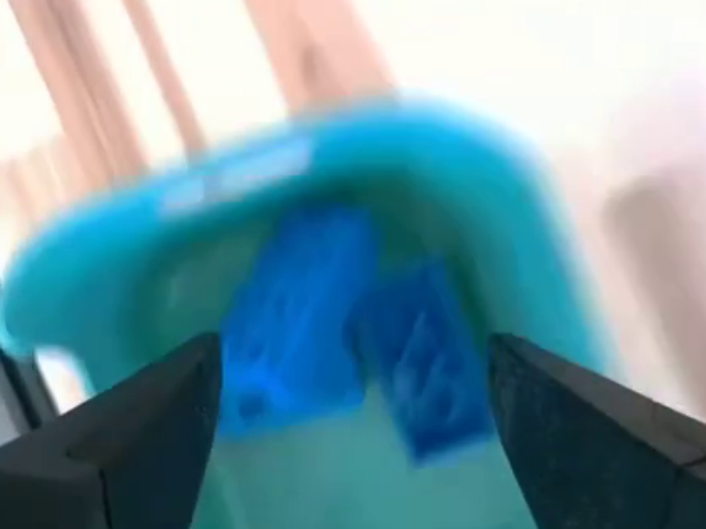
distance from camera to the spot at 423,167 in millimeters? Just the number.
165
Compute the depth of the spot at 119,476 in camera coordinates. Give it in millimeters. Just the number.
60
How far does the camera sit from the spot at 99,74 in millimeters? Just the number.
208
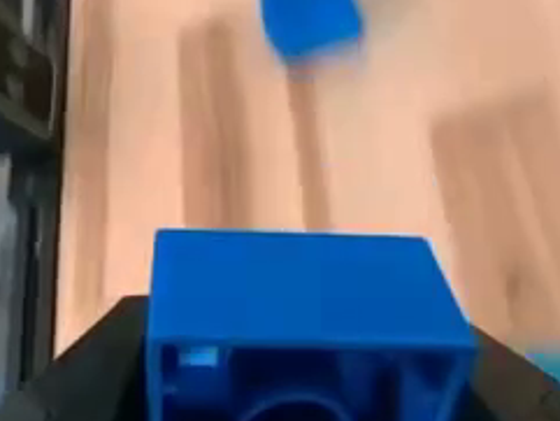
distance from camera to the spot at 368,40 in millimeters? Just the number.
271
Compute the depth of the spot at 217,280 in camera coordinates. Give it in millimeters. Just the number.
82
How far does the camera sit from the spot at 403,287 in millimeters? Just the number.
82
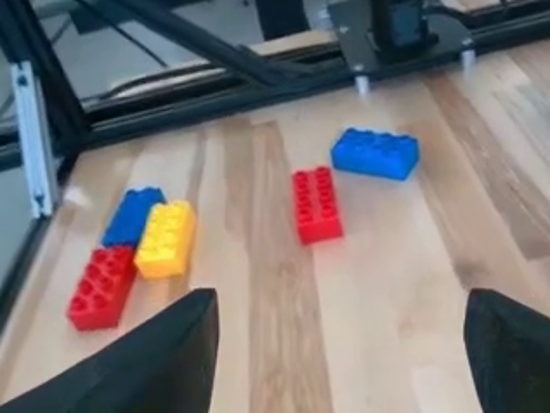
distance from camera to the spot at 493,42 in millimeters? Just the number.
559
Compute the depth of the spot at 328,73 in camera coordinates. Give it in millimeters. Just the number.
573
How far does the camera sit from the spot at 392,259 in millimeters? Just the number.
370
